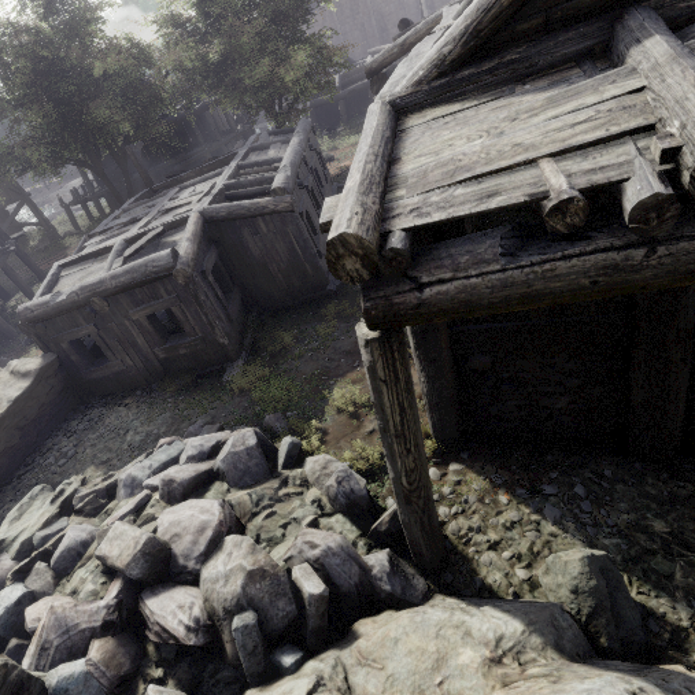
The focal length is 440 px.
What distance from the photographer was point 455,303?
325 cm

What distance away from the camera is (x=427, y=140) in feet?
13.4

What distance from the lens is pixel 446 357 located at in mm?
6108

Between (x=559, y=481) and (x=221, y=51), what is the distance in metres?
19.9

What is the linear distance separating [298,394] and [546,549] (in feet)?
16.4

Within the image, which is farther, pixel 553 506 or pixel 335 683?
pixel 553 506

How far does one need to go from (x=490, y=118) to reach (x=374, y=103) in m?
1.46

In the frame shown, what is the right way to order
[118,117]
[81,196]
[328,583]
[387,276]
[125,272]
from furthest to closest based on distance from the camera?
[81,196] > [118,117] > [125,272] > [328,583] > [387,276]

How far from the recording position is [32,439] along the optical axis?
10.1m

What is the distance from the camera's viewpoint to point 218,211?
11006 millimetres

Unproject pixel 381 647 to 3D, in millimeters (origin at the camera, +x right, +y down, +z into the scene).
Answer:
(318, 2911, 4283)

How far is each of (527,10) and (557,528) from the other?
18.3ft

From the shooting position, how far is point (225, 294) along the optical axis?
1150 cm

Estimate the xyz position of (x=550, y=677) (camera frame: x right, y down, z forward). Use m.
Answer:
(1.53, 2.51, 3.46)

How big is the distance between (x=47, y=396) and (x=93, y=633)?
7.56 meters

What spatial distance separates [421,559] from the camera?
17.6ft

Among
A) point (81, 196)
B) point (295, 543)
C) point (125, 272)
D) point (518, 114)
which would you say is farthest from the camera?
point (81, 196)

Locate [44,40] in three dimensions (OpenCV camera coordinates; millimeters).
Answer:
(-13623, -13795, 18669)

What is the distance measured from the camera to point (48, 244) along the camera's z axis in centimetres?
2864

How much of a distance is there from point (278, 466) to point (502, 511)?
3.40 meters

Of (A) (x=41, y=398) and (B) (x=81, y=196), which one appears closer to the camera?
(A) (x=41, y=398)

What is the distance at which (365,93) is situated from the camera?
33.4 metres

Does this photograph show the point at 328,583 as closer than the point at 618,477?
Yes
